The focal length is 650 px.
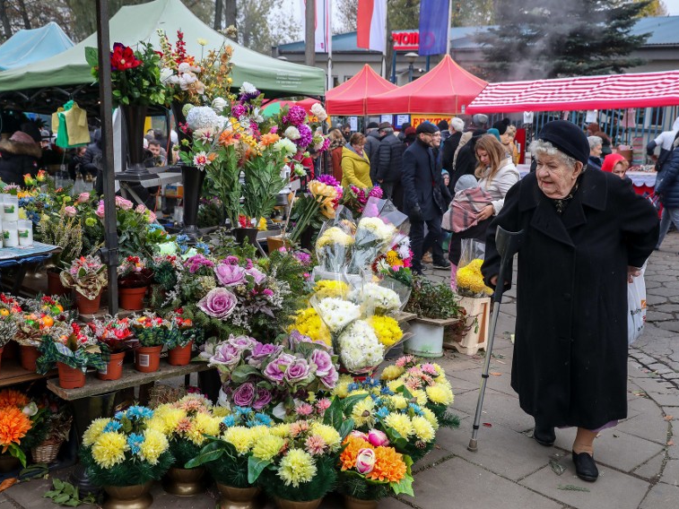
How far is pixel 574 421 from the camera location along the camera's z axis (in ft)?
11.0

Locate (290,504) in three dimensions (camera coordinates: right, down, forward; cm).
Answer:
(-22, 109, 284)

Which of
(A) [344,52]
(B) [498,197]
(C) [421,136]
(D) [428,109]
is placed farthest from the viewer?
(A) [344,52]

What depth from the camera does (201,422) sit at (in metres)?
3.08

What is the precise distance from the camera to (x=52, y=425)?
3361 millimetres

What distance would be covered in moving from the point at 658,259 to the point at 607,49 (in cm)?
1524

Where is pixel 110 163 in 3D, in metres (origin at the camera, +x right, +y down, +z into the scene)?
(-1.14, -0.45, 3.25)

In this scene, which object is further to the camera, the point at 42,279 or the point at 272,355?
the point at 42,279

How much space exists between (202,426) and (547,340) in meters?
1.80

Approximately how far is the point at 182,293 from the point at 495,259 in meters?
1.78

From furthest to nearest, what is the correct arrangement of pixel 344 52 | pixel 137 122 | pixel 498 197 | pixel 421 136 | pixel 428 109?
pixel 344 52 > pixel 428 109 > pixel 421 136 > pixel 498 197 > pixel 137 122

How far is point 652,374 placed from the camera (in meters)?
5.35

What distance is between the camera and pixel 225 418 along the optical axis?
3067mm

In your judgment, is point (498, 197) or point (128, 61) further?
point (498, 197)

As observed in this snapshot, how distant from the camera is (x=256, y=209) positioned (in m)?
4.90

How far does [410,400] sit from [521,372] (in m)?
0.65

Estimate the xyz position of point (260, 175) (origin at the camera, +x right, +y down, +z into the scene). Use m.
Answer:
(-0.58, -0.59, 4.79)

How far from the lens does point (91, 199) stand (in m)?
4.26

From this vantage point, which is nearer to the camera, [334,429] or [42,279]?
[334,429]

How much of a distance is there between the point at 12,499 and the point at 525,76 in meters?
22.7

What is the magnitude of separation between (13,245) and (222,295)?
115 centimetres

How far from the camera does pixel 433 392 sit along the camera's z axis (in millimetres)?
3598

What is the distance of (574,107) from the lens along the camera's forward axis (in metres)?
9.65
